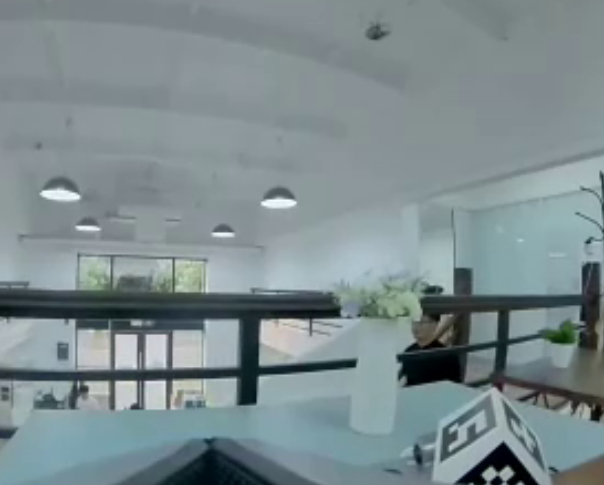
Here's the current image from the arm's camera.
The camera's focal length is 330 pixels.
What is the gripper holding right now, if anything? The gripper doesn't appear to be holding anything.
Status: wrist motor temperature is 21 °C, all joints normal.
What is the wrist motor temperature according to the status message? The wrist motor temperature is 21 °C.
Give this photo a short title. Flower vase beside a black railing
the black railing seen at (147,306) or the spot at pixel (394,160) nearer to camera black railing seen at (147,306)
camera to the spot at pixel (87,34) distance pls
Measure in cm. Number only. 269
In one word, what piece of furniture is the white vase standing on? Table
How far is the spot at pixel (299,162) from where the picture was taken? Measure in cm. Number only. 596
